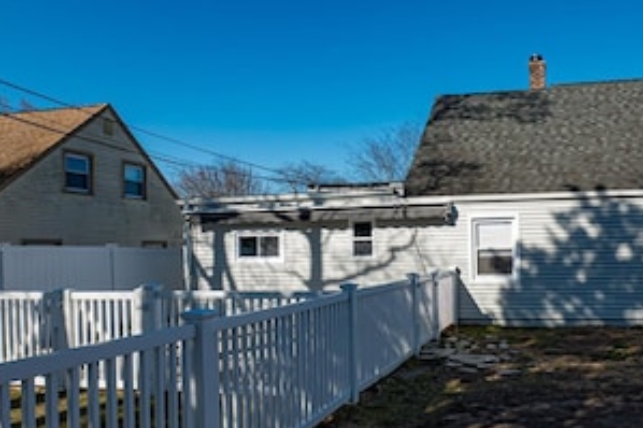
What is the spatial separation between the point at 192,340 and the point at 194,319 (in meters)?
0.14

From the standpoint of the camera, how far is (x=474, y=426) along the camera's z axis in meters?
5.55

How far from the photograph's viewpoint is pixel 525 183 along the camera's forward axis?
12.7 meters

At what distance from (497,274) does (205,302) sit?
6.98 m

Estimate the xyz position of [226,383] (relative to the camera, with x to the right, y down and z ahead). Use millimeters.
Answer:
(-587, 1107, 4398)

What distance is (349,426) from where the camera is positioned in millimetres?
5804

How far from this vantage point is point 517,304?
12403mm

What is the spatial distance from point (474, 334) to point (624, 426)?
5970 millimetres

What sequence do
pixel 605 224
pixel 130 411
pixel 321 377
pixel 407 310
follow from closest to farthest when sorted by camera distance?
pixel 130 411 → pixel 321 377 → pixel 407 310 → pixel 605 224

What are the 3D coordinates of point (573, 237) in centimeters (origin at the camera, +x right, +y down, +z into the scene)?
(491, 47, 1212)

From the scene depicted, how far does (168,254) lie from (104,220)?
233 inches

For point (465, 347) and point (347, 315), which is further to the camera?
point (465, 347)

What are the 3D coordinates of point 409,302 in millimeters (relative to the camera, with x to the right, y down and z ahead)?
(1222, 1199, 8771)

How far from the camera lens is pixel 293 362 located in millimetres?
5235

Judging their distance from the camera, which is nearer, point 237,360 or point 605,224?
point 237,360

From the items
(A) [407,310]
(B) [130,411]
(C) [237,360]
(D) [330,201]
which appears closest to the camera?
(B) [130,411]

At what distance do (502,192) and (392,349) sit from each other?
584 cm

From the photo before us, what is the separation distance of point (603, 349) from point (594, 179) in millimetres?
4227

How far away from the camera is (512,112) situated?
615 inches

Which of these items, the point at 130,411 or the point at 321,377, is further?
the point at 321,377

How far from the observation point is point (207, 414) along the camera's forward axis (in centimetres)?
400

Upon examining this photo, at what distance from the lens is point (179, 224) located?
82.9 ft

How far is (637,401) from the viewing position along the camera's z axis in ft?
20.0
